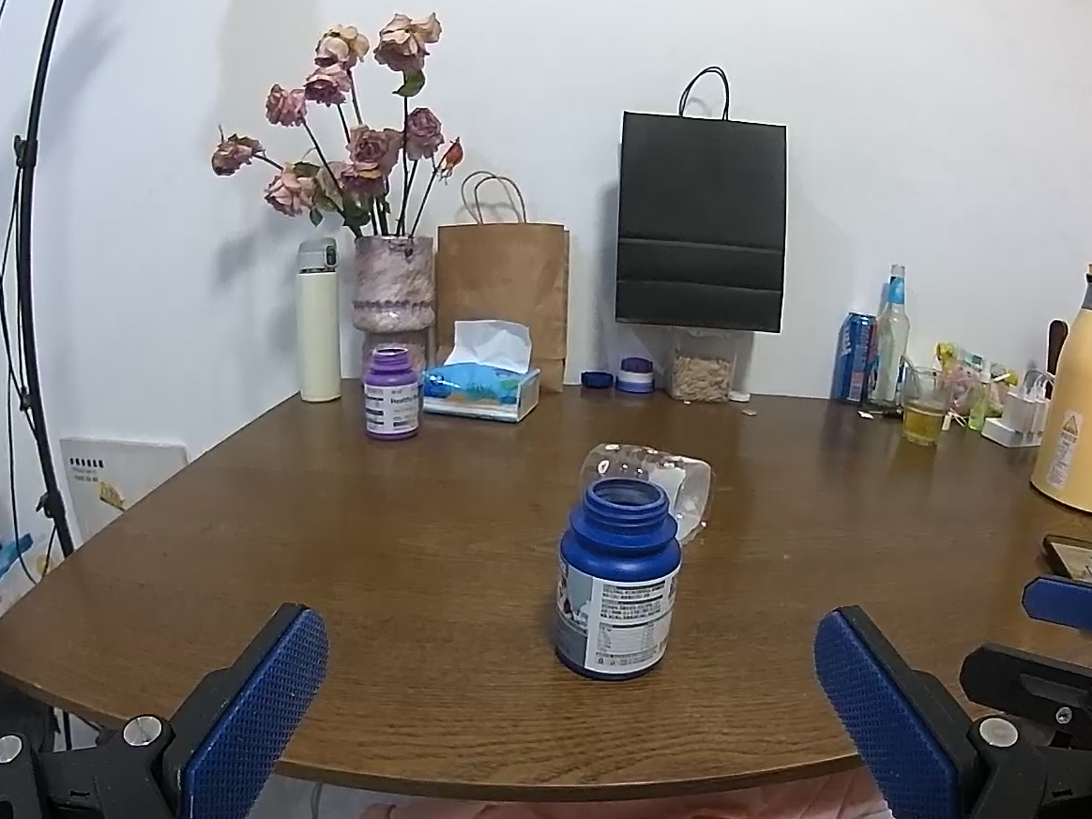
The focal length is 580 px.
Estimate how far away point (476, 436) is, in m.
0.673
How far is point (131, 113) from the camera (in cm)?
77.0
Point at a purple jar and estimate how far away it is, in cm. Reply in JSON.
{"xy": [393, 387], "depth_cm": 62.8}
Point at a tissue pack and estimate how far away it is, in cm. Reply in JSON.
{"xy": [477, 391], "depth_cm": 72.7}
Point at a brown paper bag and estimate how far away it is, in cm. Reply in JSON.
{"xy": [508, 268], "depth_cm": 87.0}
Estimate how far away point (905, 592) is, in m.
0.376
